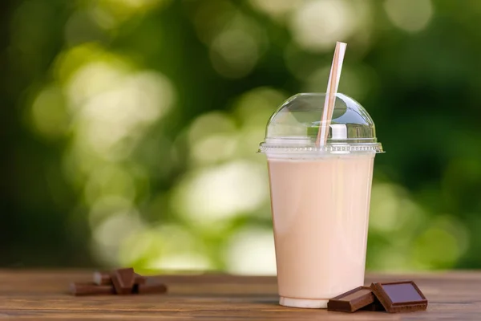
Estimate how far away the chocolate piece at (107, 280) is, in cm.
177.3
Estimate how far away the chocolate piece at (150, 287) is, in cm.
176.9
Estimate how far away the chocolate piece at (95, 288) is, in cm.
175.1
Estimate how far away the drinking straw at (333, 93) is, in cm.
168.2
